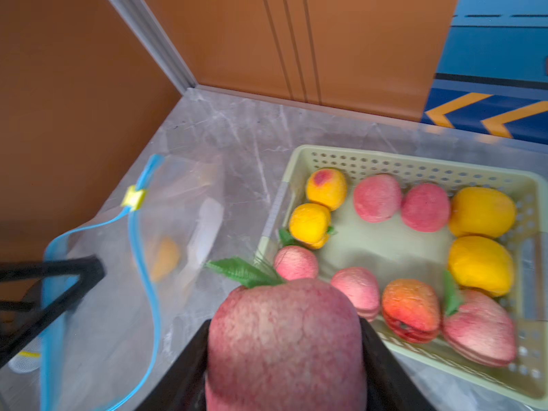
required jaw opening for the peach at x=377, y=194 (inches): 2.5
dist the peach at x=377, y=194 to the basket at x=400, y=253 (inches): 3.5
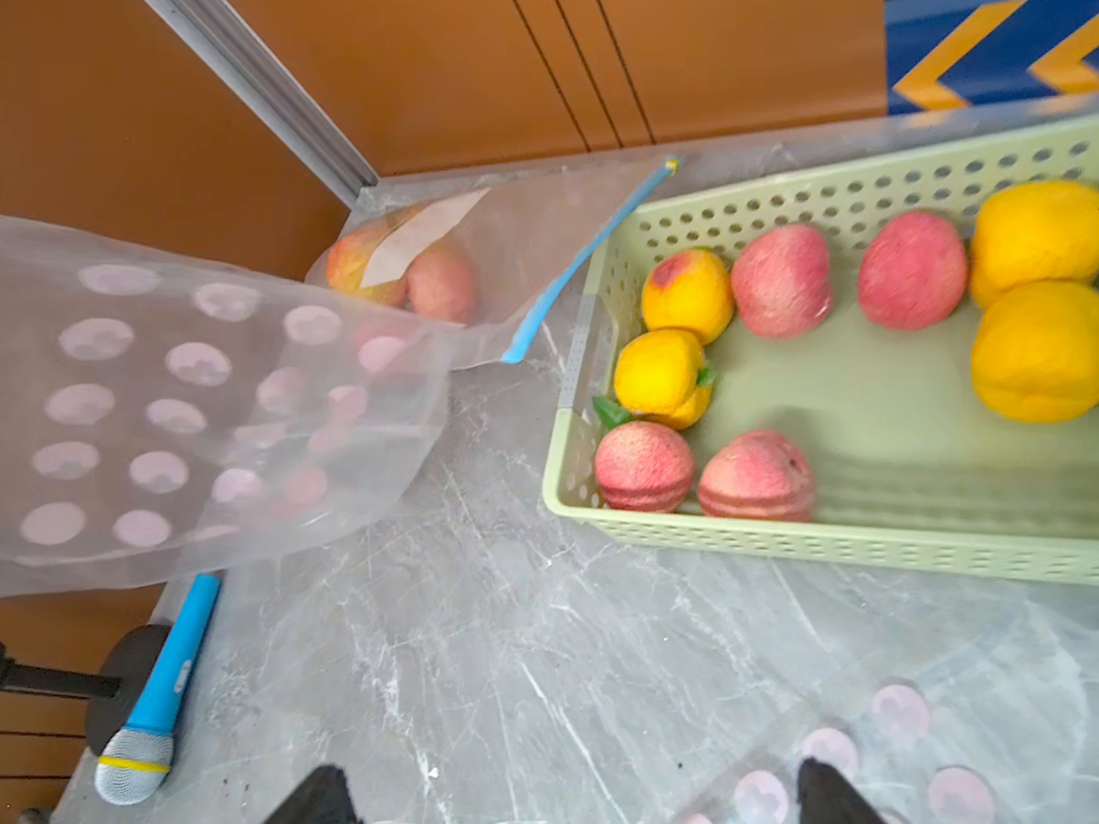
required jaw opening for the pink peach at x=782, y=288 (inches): 2.2
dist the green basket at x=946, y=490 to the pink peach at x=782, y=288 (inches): 5.6
